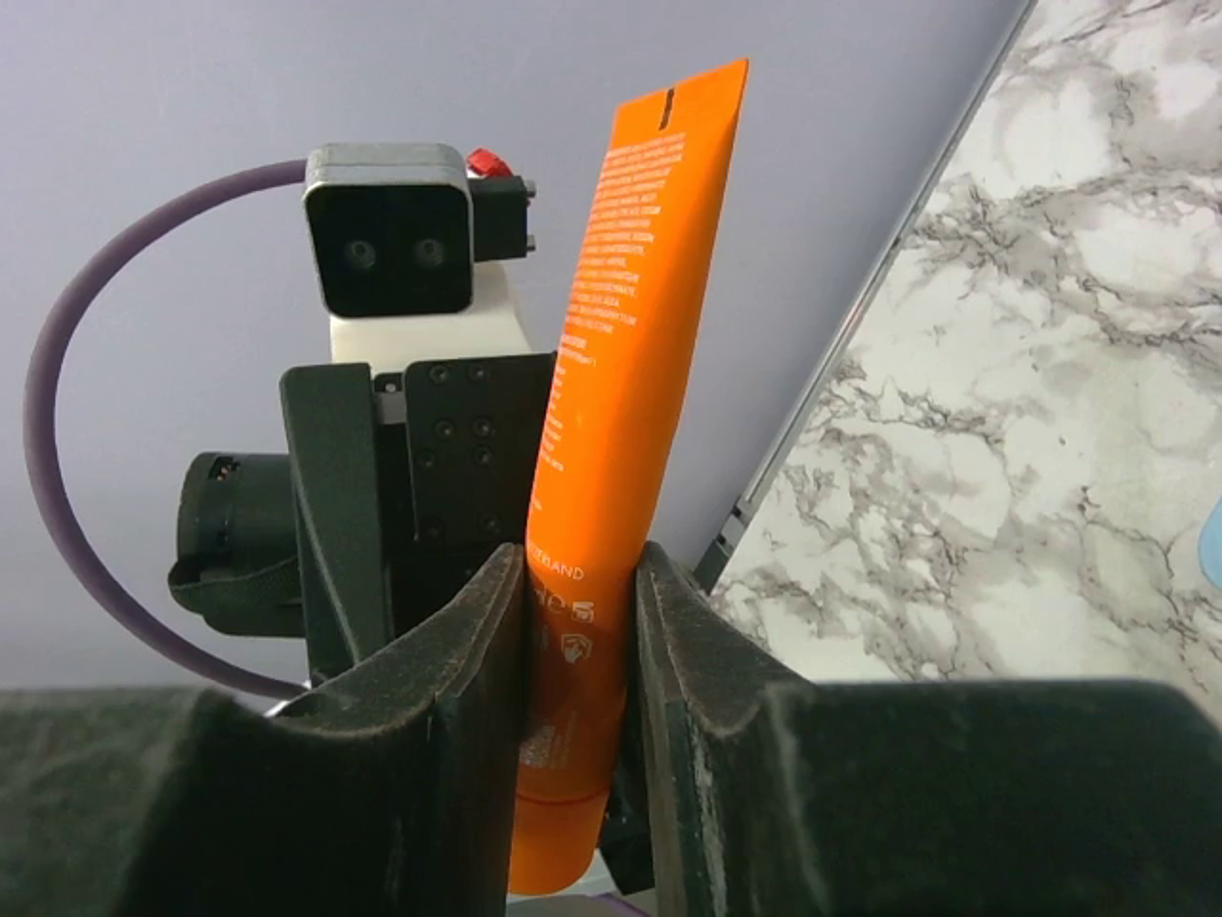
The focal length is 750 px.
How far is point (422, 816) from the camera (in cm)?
6.4
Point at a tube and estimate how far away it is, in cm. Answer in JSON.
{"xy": [646, 249], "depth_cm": 11.7}
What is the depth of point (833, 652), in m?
0.503
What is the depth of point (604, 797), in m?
0.142
